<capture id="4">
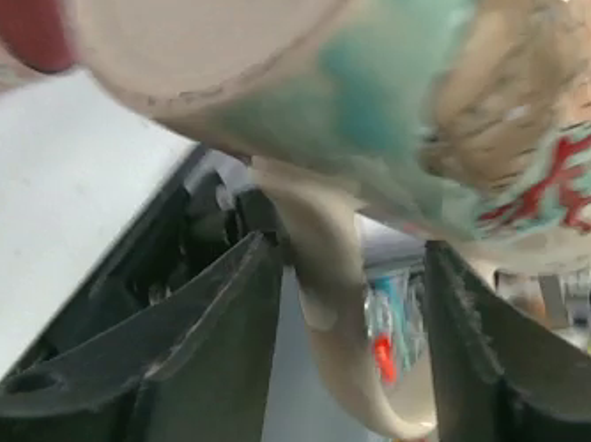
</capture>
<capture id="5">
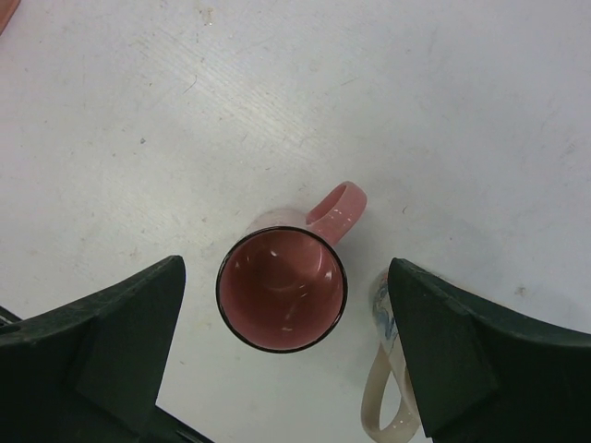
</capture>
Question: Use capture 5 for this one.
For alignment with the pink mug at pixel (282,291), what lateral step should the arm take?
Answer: 8 mm to the left

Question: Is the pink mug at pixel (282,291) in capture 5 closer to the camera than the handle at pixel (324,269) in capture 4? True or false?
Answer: false

